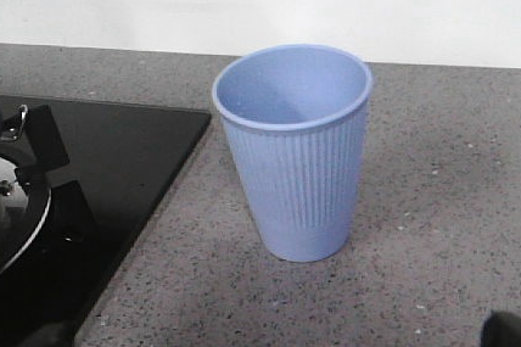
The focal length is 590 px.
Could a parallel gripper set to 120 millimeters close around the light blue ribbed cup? yes
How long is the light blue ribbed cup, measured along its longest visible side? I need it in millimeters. Somewhere around 118 millimeters.
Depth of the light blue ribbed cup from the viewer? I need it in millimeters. The light blue ribbed cup sits about 346 millimeters away.
